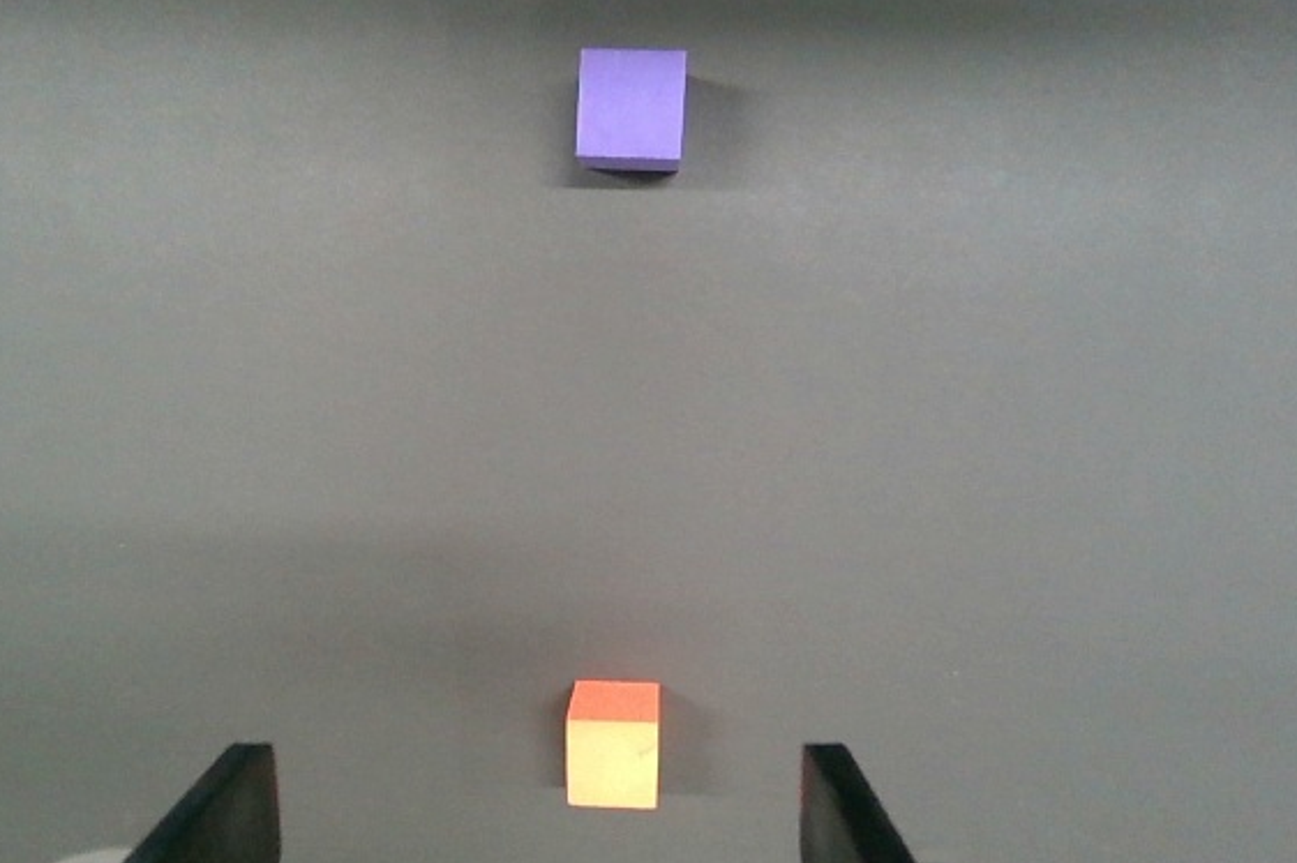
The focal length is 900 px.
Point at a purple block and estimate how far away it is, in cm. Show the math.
Position in the image: (633, 88)
Edges: (577, 107), (681, 112)
Apparent size = √((681 − 577)² + (112 − 107)²) = 104 px
Actual size ≈ 6.0 cm
Distance = focal length × actual size / apparent size = 900 × 6.0 / 104 = 51.9 cm
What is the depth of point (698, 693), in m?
0.637
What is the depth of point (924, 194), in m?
0.560
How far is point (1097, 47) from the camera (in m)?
0.534
